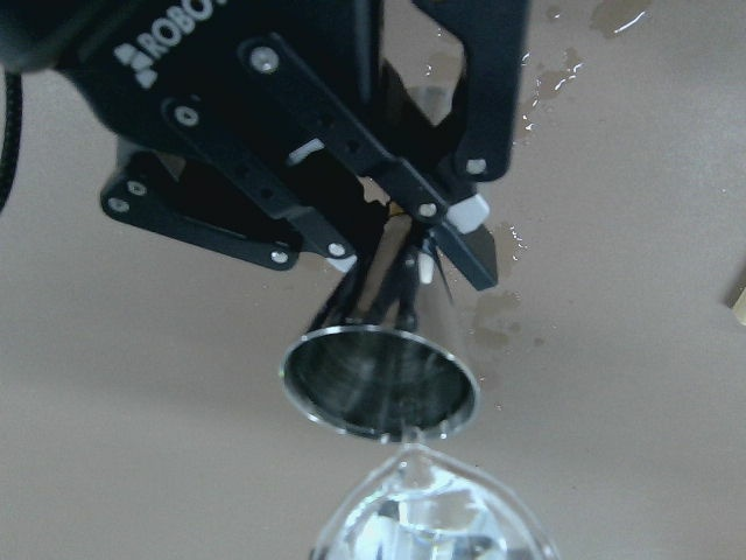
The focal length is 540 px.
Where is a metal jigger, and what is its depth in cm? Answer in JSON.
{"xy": [374, 370], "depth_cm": 14.4}
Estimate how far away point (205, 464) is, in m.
0.542
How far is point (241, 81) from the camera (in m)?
0.121
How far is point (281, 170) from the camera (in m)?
0.139
